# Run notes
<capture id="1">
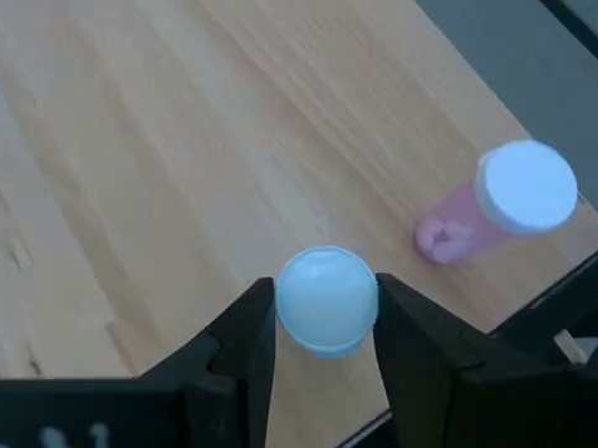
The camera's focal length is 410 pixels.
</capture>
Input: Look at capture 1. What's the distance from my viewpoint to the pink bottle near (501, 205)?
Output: 11.2 cm
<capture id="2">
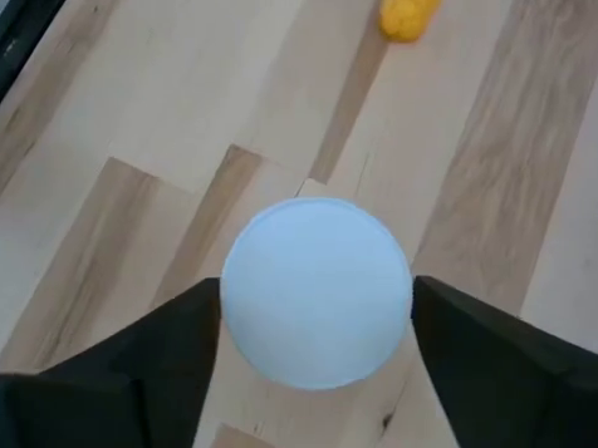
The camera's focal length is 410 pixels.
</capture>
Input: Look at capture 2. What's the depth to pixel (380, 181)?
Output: 17.1 cm
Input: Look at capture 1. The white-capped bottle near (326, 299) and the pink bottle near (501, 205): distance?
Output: 5.5 cm
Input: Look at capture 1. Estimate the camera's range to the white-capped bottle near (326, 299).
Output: 10.0 cm
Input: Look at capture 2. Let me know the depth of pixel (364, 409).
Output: 15.4 cm
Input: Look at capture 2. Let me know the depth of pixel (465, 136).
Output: 17.7 cm
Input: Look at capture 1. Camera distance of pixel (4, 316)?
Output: 28.3 cm
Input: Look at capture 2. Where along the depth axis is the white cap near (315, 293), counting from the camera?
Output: 9.4 cm
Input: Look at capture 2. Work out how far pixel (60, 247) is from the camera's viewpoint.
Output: 15.8 cm
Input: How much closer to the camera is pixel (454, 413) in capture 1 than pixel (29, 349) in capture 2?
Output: 8.5 cm
